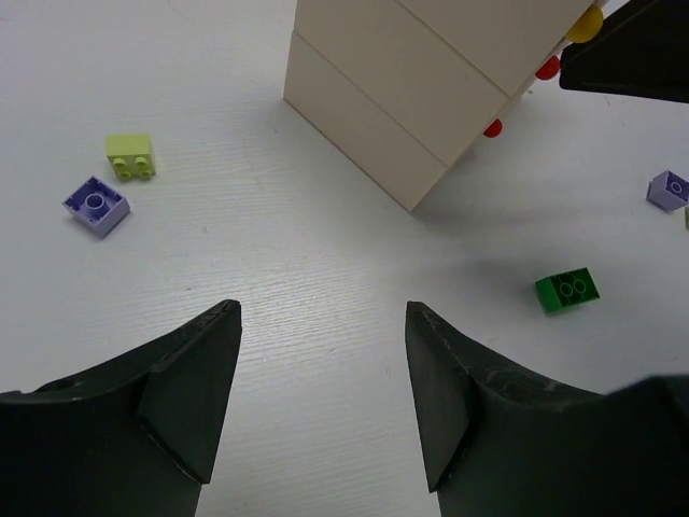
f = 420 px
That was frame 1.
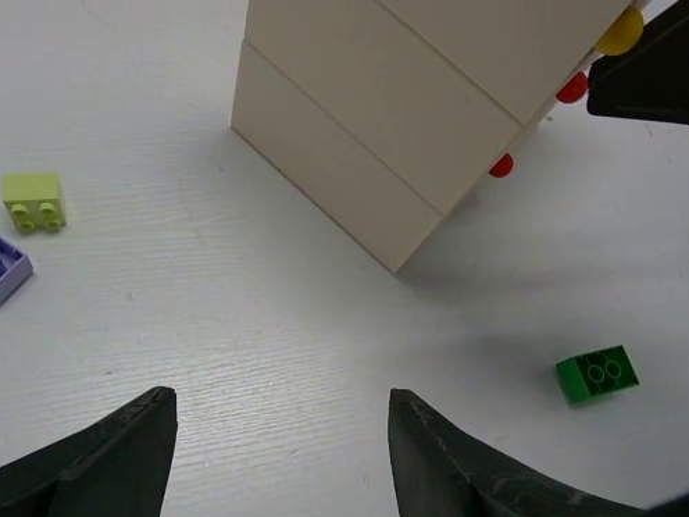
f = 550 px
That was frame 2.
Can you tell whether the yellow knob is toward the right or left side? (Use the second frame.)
right

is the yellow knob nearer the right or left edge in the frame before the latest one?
right

